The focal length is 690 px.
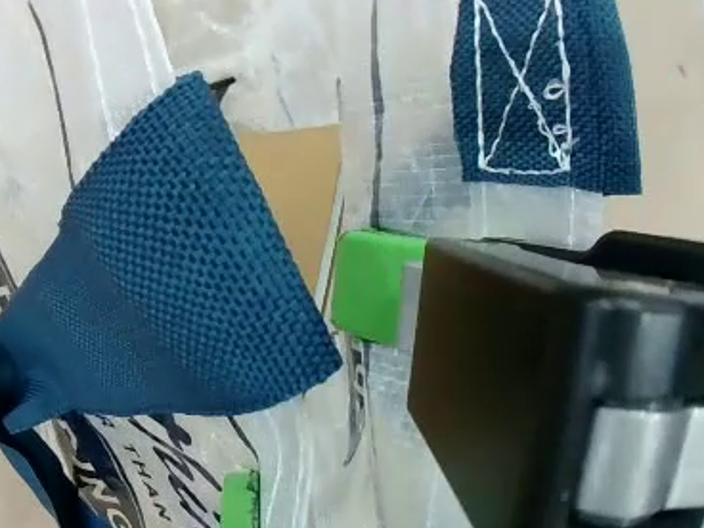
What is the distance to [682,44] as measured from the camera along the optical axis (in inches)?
23.16

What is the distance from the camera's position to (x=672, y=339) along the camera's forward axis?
63 millimetres

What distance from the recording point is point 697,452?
66 mm

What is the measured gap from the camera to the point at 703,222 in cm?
61.2
